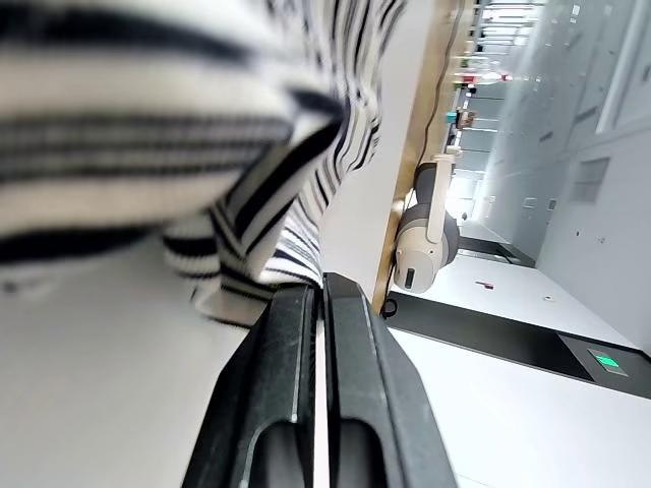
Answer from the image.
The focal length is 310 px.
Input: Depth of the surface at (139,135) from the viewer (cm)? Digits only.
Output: 6.0
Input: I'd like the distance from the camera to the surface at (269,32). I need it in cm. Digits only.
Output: 7.7
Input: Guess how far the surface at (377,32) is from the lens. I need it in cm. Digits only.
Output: 12.9
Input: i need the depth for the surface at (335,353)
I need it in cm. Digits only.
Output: 6.2
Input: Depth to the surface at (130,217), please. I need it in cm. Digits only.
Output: 6.7
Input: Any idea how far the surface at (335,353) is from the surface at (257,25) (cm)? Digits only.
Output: 7.7
